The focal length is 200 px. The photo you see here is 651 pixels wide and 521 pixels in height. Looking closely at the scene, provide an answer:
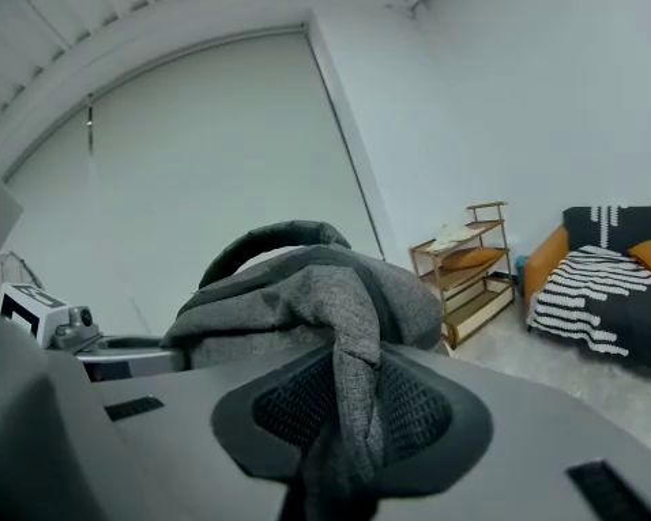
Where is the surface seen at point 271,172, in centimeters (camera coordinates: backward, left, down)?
(-140.9, 40.1, -63.0)

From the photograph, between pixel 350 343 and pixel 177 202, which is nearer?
pixel 350 343

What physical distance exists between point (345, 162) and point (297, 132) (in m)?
0.436

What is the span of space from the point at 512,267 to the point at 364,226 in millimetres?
1570

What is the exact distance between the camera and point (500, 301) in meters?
1.439

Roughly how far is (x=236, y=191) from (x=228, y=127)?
485mm

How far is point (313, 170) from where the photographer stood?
1.476 meters

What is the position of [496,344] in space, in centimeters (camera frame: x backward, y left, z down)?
(-119.2, -124.7, 66.9)

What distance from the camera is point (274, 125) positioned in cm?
135.2

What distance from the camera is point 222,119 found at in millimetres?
1257

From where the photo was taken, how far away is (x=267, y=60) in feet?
4.035

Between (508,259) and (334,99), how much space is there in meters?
1.987

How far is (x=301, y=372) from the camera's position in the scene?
0.080 metres

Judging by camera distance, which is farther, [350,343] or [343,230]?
[343,230]

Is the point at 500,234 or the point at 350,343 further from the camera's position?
the point at 500,234

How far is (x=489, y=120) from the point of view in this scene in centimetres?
124.8

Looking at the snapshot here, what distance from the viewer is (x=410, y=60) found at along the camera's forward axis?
4.104ft
